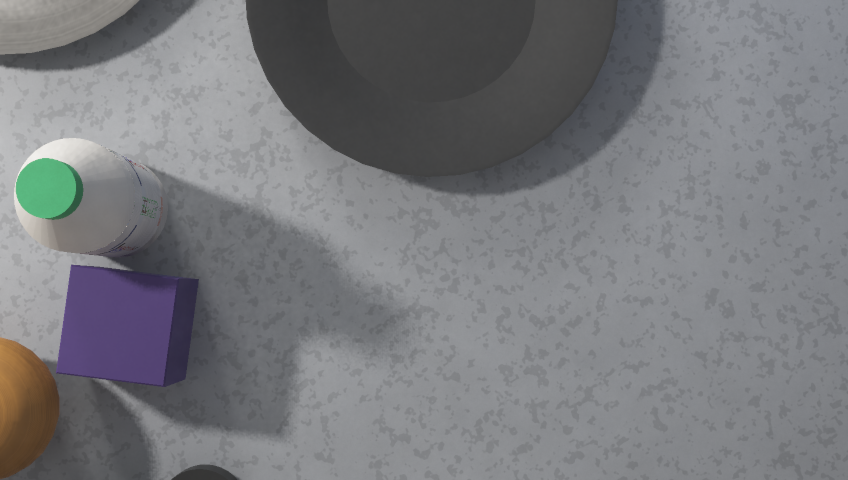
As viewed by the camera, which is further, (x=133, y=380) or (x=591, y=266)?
(x=591, y=266)

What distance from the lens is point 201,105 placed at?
2.439 ft

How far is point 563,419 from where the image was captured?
28.97 inches

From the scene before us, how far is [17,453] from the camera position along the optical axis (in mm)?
674

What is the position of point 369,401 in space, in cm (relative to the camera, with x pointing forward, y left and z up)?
(73.6, 3.3, -9.9)

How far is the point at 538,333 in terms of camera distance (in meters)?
0.738

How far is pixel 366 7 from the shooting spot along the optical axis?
74.2cm

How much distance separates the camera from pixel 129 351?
676 mm

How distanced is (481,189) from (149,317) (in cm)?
21.4

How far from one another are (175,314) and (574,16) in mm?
297

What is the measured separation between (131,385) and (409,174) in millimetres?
213

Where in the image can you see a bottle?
[89, 200]

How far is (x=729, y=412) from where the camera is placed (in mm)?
736

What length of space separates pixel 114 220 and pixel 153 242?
0.104 meters

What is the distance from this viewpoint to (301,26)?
73.5 cm

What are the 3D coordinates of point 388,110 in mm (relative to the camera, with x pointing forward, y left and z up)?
(736, 22, 79)

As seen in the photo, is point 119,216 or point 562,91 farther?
point 562,91
